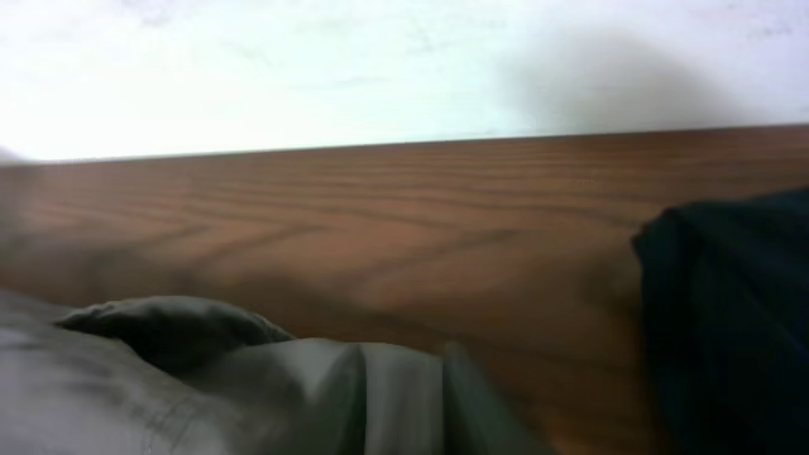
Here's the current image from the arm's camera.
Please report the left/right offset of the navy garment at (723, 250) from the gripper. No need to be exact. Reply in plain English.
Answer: Should be 10cm right.
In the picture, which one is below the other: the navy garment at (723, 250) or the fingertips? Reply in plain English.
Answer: The fingertips appear below the navy garment at (723, 250) in the picture.
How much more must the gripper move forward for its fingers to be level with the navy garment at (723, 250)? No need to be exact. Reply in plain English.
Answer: About 4cm, forward only.
